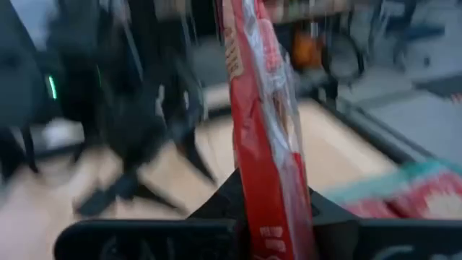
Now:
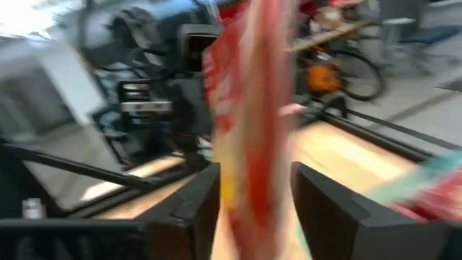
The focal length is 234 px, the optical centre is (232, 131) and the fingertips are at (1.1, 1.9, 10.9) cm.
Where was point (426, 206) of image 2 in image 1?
[400, 205]
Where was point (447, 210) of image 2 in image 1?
[419, 210]
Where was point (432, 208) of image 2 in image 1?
[405, 207]
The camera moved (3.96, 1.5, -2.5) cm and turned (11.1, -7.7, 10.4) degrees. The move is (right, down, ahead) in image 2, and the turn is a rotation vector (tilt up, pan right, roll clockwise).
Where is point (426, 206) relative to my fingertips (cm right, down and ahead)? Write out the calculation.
In image 1: (400, 205)
Lens distortion: small
Corrected for the turn = (400, 205) rotated by (-11.1, 7.7, -10.4) degrees = (488, 229)
Parallax in x = 488 - 426 = 62 px
Pixels from centre = 488 - 232 = 256 px
Depth = (focal length * move right - pixels from centre * move ahead) / parallax = (234 * 3.96 - 256 * (-2.5)) / 62 = (926.64 - (-640)) / 62 = 1566.64 / 62 = 25.3 cm
Right of the camera ~ 21.3 cm
Down from the camera ~ 8.3 cm
From the fingertips = (right, down, depth) - fingertips = (21.3, 8.3, 25.3) - (1.1, 1.9, 10.9) = (20.2, 6.4, 14.4) cm
Is that point where the fingertips would close? no
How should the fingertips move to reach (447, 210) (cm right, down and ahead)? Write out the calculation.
In image 1: (419, 210)
Lens distortion: small
Corrected for the turn = (419, 210) rotated by (-11.1, 7.7, -10.4) degrees = (516, 232)
Parallax in x = 516 - 447 = 69 px
Pixels from centre = 516 - 232 = 284 px
Depth = (focal length * move right - pixels from centre * move ahead) / parallax = (234 * 3.96 - 284 * (-2.5)) / 69 = (926.64 - (-710)) / 69 = 1636.64 / 69 = 23.7 cm
Right of the camera ~ 22.1 cm
Down from the camera ~ 8.2 cm
From the fingertips = (right, down, depth) - fingertips = (22.1, 8.2, 23.7) - (1.1, 1.9, 10.9) = (21.0, 6.3, 12.8) cm
Is that point where the fingertips would close? no
